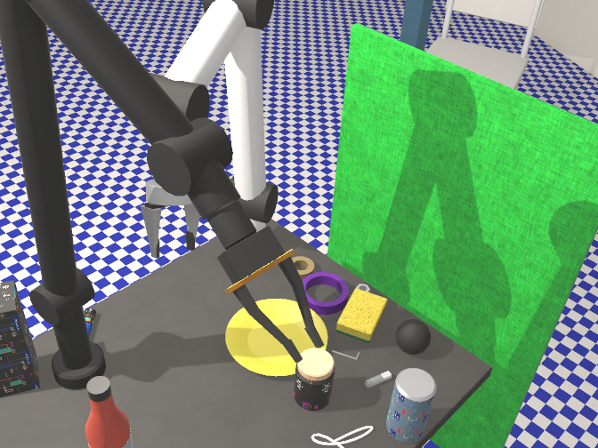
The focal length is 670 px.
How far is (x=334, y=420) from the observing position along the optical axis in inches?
45.15

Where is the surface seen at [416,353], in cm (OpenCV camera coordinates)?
(21.9, 24.2, 124.2)

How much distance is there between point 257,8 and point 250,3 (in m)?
0.014

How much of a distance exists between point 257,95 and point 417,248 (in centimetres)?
68.2

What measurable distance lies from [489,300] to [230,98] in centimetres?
80.3

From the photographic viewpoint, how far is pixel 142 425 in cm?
112.1

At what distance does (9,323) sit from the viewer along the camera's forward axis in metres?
1.057

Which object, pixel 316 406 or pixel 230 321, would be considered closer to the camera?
pixel 316 406

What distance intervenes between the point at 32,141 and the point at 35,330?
155.3cm

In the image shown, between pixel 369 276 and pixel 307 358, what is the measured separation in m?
0.756

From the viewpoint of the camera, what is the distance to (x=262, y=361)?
4.038 feet

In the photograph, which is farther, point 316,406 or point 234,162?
point 234,162

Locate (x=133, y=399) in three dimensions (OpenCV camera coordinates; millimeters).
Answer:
(-285, 303, 1160)

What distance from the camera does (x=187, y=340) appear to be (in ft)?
4.160

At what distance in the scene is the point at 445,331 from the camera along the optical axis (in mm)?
1727

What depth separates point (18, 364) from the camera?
1.116 metres

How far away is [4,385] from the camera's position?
3.723ft

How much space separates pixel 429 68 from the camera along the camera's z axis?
141.0 centimetres

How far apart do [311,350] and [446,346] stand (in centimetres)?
30.5

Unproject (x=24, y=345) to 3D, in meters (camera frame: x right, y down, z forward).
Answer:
(-0.445, 0.197, 1.096)
